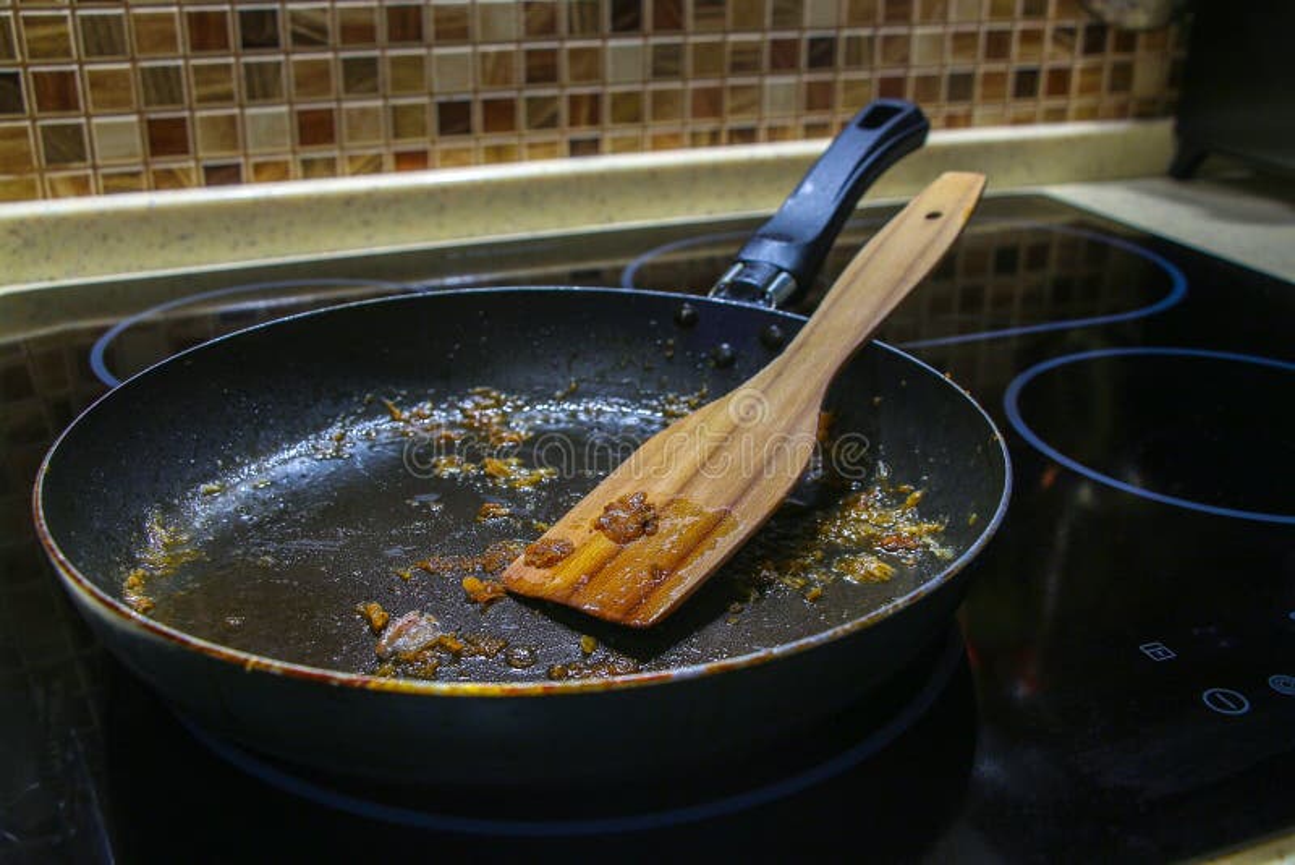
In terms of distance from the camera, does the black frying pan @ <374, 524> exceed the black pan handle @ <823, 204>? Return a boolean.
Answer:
False
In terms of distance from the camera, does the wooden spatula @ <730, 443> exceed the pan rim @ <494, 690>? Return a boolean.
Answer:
True
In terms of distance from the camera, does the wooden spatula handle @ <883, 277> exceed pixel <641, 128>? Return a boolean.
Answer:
False
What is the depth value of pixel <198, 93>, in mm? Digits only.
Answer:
738
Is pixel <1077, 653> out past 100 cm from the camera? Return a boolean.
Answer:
False
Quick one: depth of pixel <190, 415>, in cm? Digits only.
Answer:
58.7
